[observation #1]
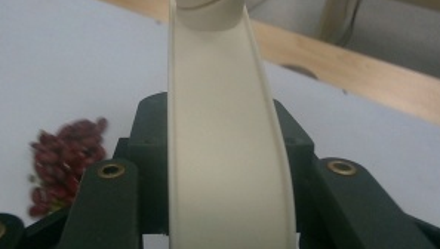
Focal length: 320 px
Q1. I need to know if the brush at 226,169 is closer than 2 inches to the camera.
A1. No.

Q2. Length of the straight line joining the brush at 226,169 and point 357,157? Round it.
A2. My estimate is 8 inches.

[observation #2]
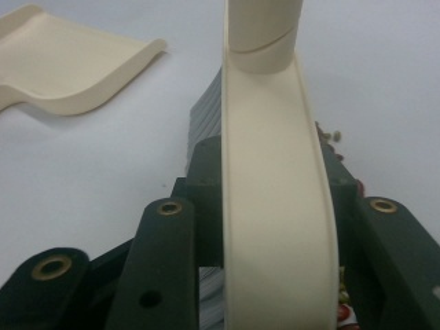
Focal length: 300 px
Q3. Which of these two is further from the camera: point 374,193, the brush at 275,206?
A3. Probably point 374,193.

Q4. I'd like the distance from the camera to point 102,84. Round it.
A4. Approximately 8 inches.

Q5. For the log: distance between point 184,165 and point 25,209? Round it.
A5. Straight line: 4 inches.

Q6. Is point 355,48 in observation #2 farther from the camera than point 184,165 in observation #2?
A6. Yes.

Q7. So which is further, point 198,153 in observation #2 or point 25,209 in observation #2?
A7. It's point 25,209 in observation #2.

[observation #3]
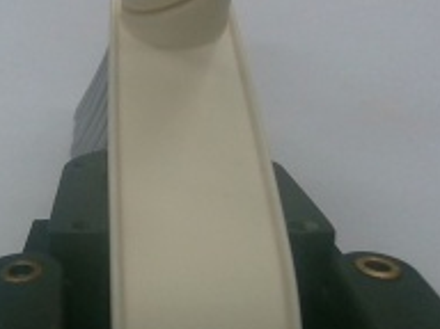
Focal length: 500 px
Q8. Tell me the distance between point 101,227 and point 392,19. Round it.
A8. About 9 inches.

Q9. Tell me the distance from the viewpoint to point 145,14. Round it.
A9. Maybe 4 inches.

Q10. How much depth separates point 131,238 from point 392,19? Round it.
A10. Around 7 inches deeper.

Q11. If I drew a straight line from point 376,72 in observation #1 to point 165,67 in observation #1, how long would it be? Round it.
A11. Somewhere around 8 inches.

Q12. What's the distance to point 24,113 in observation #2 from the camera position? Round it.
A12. 9 inches, roughly.

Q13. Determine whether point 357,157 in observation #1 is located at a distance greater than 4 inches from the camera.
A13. Yes.

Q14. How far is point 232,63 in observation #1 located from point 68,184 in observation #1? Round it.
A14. Somewhere around 6 inches.

